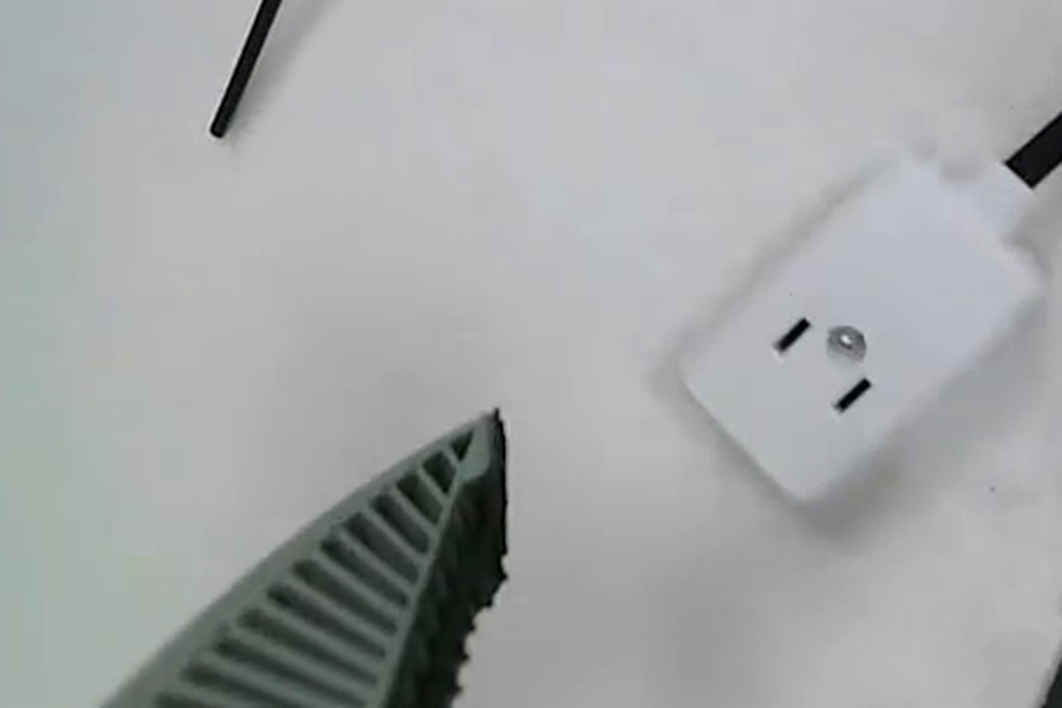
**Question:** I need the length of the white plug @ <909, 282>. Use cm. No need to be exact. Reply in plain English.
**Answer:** End to end, the white plug @ <909, 282> spans about 5 centimeters.

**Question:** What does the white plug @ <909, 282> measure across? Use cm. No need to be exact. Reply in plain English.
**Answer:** Edge to edge, the white plug @ <909, 282> spans 3 centimeters.

